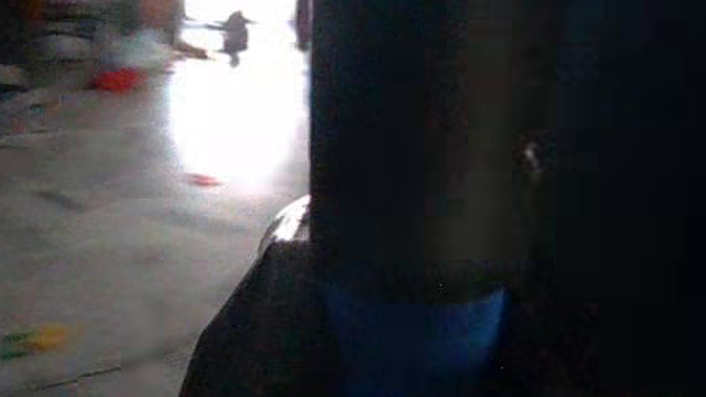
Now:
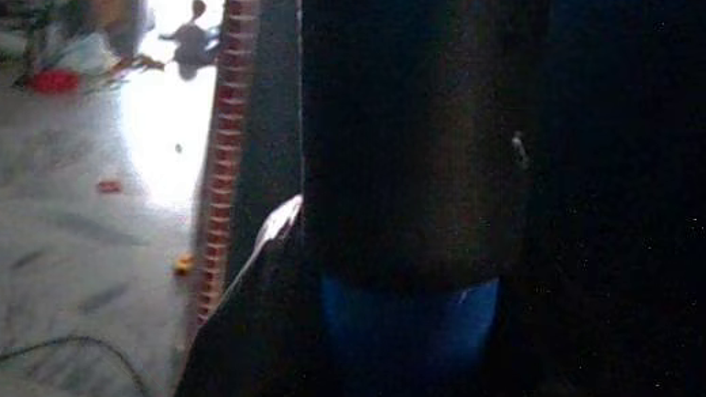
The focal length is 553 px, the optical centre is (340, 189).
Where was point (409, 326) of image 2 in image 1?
on the gripper
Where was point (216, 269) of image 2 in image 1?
hidden
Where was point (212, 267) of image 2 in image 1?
hidden
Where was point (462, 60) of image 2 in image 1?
on the gripper
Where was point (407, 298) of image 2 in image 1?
on the gripper
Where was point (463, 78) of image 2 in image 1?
on the gripper
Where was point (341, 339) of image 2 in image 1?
on the gripper
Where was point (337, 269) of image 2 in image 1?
on the gripper
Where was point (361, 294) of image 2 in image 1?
on the gripper
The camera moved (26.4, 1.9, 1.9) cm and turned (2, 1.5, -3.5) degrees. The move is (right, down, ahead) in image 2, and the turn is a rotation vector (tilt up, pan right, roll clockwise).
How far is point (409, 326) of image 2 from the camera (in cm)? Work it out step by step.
Match in image 1: it moves with the camera, so can't triangulate
Depth ≈ 6.0 cm
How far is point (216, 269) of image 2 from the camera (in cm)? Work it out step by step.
Match in image 1: hidden, so can't triangulate
Depth ≈ 66.1 cm
